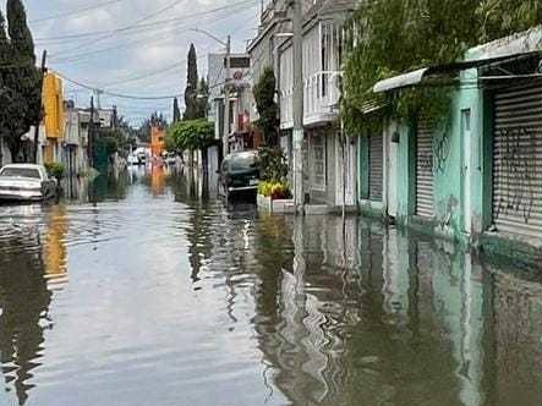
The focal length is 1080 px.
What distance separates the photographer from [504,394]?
766 cm

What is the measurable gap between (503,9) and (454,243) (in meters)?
4.38

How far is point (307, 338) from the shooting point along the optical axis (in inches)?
389

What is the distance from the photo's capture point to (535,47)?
14.8 metres

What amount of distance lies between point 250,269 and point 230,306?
368 centimetres

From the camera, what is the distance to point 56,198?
40839 mm

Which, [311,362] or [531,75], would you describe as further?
[531,75]

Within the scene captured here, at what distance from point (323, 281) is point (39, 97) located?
139 ft

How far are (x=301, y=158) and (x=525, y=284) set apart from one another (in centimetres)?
1566

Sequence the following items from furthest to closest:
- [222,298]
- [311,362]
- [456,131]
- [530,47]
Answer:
1. [456,131]
2. [530,47]
3. [222,298]
4. [311,362]

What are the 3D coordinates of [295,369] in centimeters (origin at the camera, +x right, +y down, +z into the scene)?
(18, 129, 845)

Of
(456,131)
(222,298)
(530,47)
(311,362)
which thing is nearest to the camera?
(311,362)

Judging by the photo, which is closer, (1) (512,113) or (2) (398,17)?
(1) (512,113)

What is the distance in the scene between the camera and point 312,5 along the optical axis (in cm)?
3504

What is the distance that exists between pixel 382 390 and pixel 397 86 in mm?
9529

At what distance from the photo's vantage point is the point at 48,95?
7003 cm

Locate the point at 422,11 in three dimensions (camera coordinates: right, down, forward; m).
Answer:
(2.62, -3.35, 19.52)

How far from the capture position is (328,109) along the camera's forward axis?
103ft

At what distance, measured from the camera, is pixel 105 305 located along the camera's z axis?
1204cm

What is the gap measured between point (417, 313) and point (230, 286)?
300 centimetres

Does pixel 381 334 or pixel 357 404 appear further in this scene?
pixel 381 334

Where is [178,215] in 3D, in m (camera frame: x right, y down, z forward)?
(-2.57, 0.36, 29.80)

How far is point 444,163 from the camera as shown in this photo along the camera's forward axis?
20.5 m
